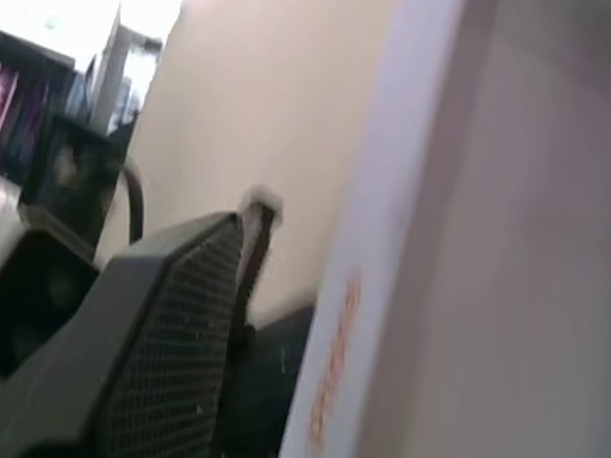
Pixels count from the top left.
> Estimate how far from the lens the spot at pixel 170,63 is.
686 millimeters.
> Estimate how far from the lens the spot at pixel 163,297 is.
73 millimeters.
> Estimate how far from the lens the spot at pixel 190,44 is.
648 millimeters.
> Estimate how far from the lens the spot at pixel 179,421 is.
76 millimeters.
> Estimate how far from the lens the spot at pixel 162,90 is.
678 millimeters.
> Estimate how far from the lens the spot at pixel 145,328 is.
69 millimeters.
